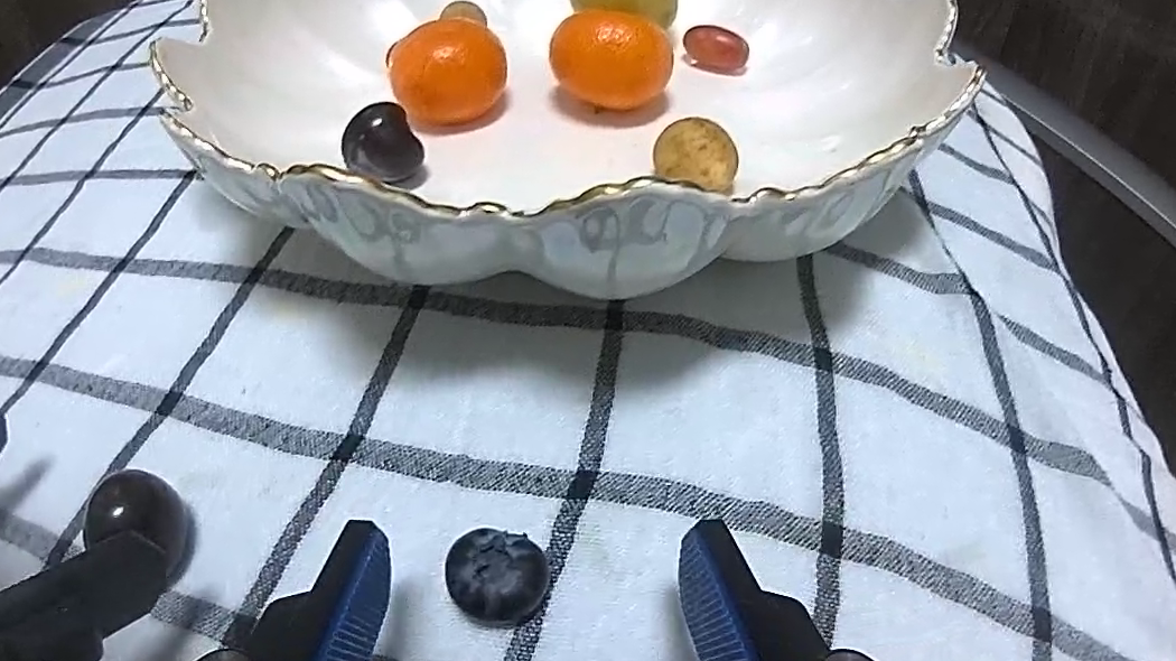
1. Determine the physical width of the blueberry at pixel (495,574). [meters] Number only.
0.02
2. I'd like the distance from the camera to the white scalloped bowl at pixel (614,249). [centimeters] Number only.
14
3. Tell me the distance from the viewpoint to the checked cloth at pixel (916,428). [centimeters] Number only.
16
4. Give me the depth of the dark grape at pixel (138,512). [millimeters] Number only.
135
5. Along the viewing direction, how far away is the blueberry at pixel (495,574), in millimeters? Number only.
134
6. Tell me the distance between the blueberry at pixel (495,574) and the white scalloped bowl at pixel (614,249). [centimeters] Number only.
7
